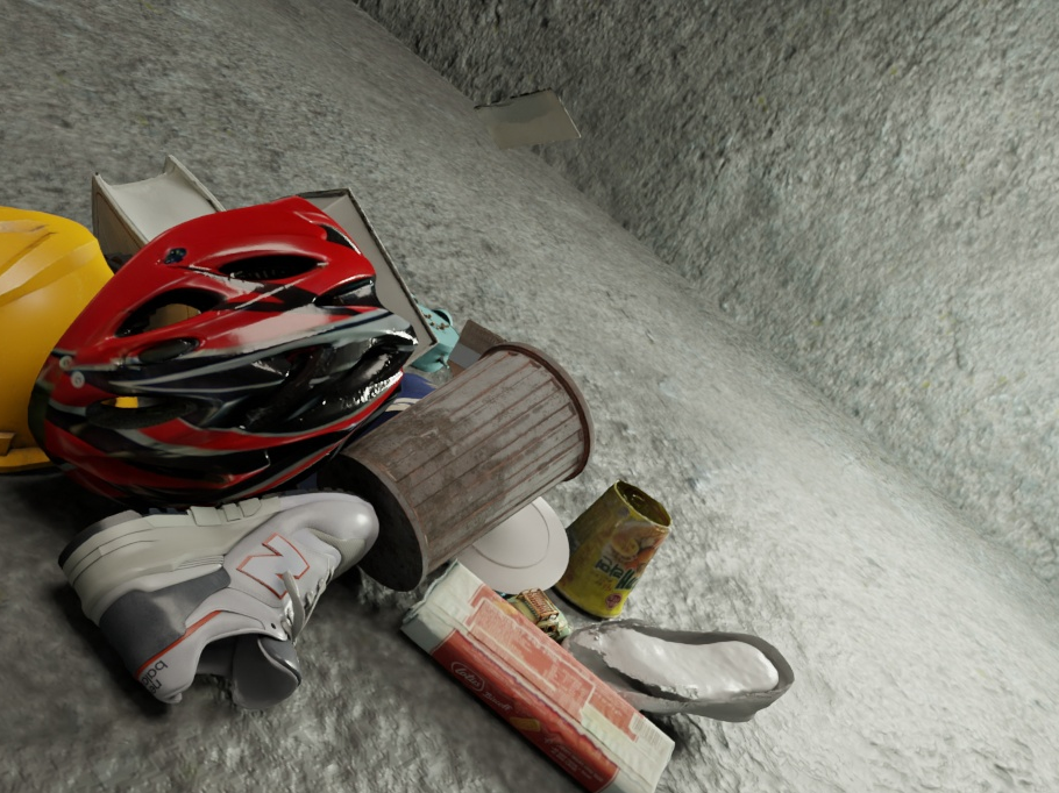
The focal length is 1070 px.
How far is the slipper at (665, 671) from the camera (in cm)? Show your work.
Edge pixels: (565, 645), (793, 673)
Real size across the view ≈ 20.0 cm
Apparent size = √((793 − 565)² + (673 − 645)²) = 230 px
Distance from the camera = focal length × real size ÷ apparent size = 1070 × 20.0 ÷ 230 = 93.0 cm
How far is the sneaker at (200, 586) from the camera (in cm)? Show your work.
Edge pixels: (60, 568), (377, 533)
Real size across the view ≈ 20.5 cm
Apparent size = √((377 − 60)² + (568 − 533)²) = 319 px
Distance from the camera = focal length × real size ÷ apparent size = 1070 × 20.5 ÷ 319 = 68.8 cm
